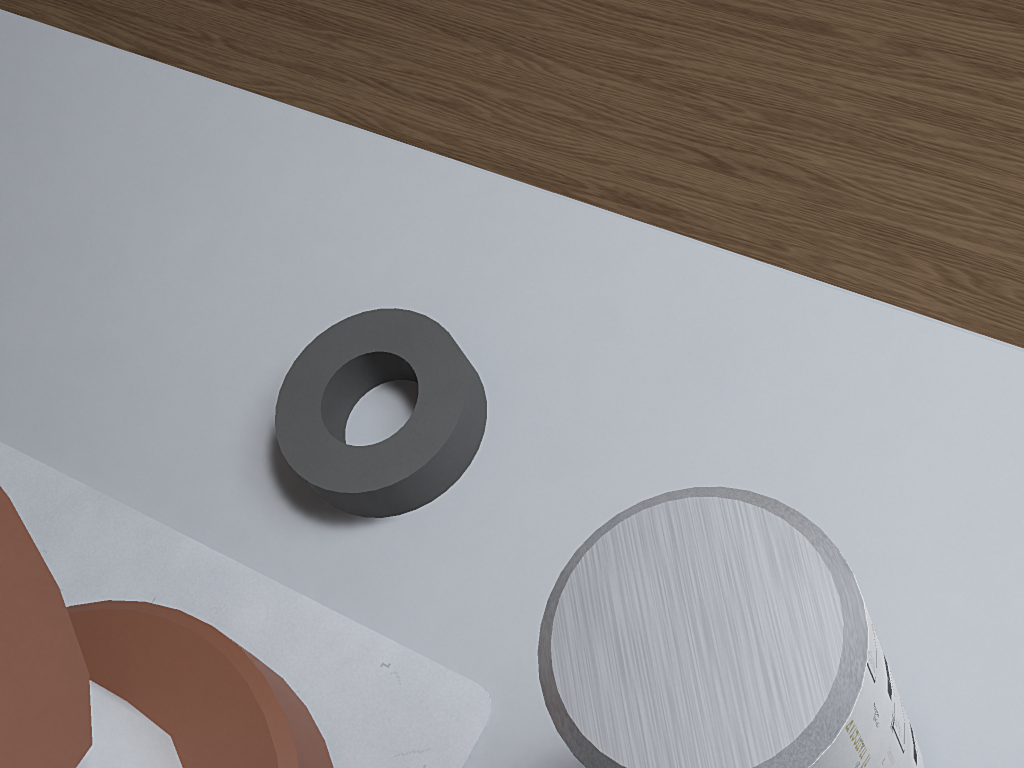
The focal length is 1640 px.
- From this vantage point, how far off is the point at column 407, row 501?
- From the lens, the point at column 407, row 501 is about 489 mm away.
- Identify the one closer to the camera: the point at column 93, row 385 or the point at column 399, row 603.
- The point at column 93, row 385 and the point at column 399, row 603 differ in depth, and the closer of them is the point at column 399, row 603.
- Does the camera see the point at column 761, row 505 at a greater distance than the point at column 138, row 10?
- No
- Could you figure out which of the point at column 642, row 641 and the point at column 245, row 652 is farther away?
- From the camera's viewpoint, the farther of the point at column 642, row 641 and the point at column 245, row 652 is the point at column 245, row 652.
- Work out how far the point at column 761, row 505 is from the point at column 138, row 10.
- Measured in 3D, the distance from the point at column 761, row 505 to the point at column 138, row 10 is 1377 mm.
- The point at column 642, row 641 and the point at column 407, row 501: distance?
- The actual distance between the point at column 642, row 641 and the point at column 407, row 501 is close to 178 mm.
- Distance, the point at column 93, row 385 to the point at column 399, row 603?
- As the crow flies, the point at column 93, row 385 to the point at column 399, row 603 is 147 mm.
